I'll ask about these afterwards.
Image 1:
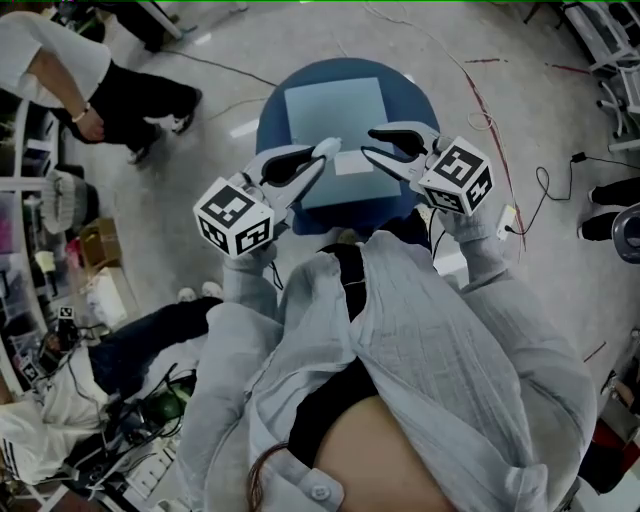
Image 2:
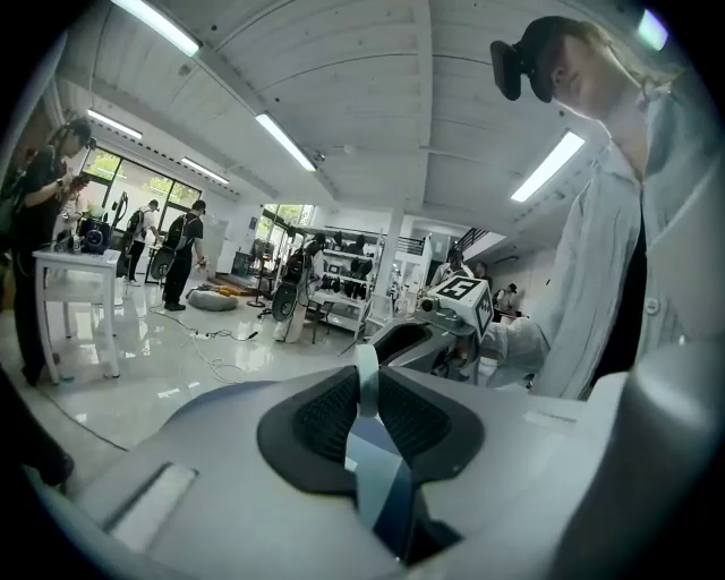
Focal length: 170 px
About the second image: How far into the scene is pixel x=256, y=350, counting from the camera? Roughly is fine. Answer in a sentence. Pixel x=256, y=350 appears at a camera distance of 1.6 metres.
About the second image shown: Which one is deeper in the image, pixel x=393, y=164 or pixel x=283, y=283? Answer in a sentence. Between pixel x=283, y=283 and pixel x=393, y=164, the object deeper in the scene is pixel x=393, y=164.
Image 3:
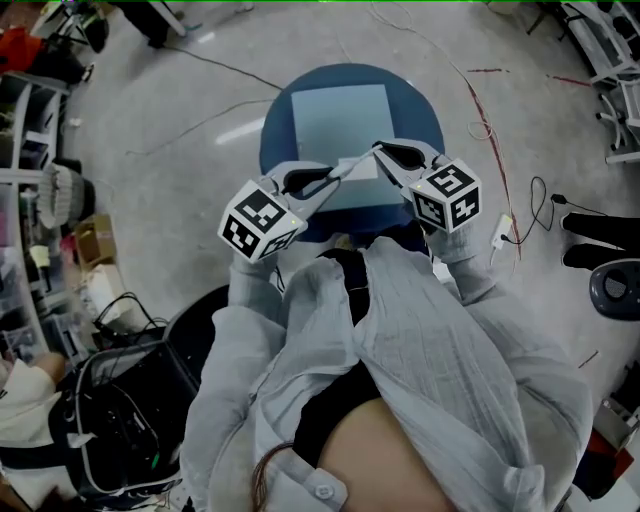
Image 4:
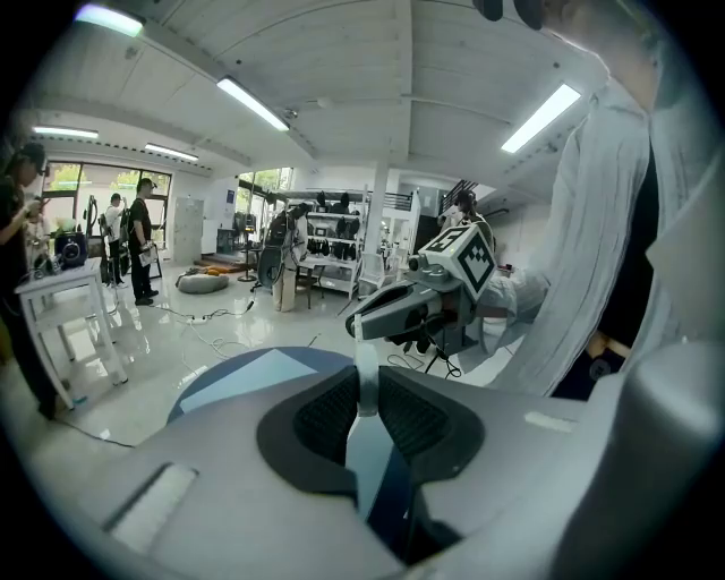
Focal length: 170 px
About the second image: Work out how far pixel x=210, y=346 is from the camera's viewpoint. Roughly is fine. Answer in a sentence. From the look of it, pixel x=210, y=346 is 1.4 metres from the camera.
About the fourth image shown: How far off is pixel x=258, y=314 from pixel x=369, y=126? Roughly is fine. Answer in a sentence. The 3D distance between pixel x=369, y=126 and pixel x=258, y=314 comes to 3.2 metres.
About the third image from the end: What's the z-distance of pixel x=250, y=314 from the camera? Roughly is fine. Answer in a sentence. In camera coordinates, pixel x=250, y=314 has a depth of 2.6 metres.
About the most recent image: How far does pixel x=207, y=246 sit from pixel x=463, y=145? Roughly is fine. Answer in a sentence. The straight-line distance between pixel x=463, y=145 and pixel x=207, y=246 is 6.5 metres.
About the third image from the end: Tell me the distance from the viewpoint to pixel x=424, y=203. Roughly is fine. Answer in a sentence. The range from the camera to pixel x=424, y=203 is 3.3 metres.
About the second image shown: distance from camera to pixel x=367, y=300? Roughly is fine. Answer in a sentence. From the look of it, pixel x=367, y=300 is 3.1 metres from the camera.
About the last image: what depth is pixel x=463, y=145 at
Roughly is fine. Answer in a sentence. The camera sees pixel x=463, y=145 at a depth of 2.1 metres.
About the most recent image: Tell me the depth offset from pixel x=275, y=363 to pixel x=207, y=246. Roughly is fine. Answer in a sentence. The extra depth of pixel x=207, y=246 over pixel x=275, y=363 is 3.5 metres.
